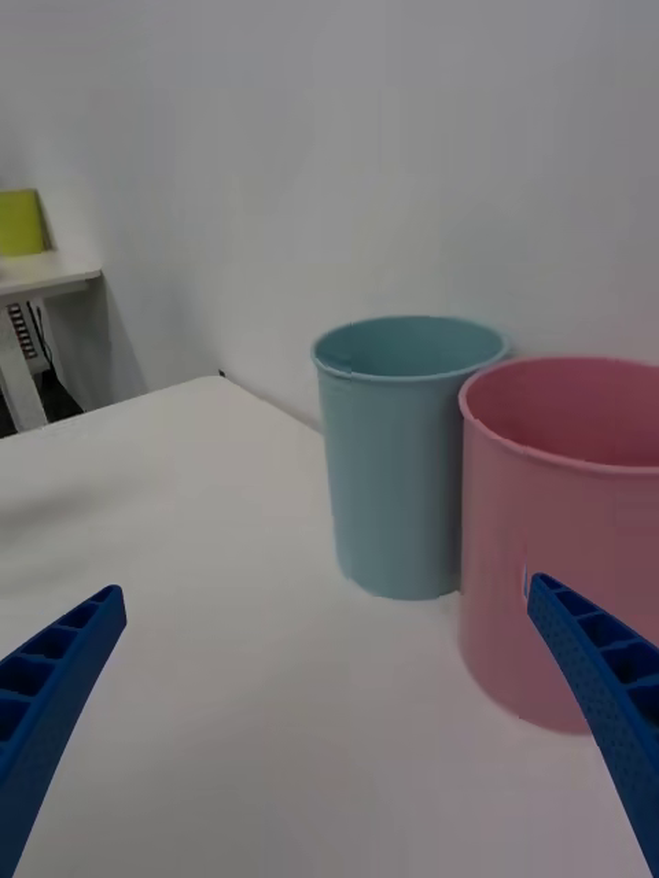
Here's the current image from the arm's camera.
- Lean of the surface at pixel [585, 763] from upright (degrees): 90°
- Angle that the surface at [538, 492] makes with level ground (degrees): 85°
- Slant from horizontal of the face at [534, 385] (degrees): 77°
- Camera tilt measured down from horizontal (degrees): 28°
